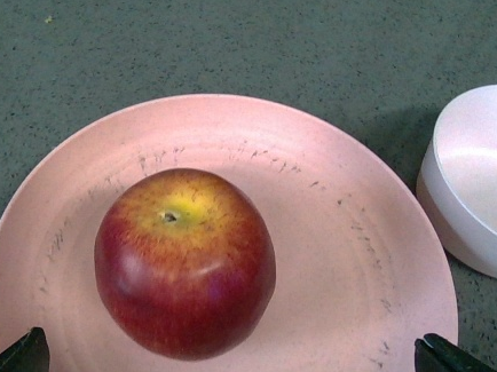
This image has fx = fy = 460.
How far the fingers are from the apple @ (183, 261)? Roughly is fine. Tell me briefly.

Distance from the claw tips to the apple @ (183, 261) is estimated at 7 centimetres.

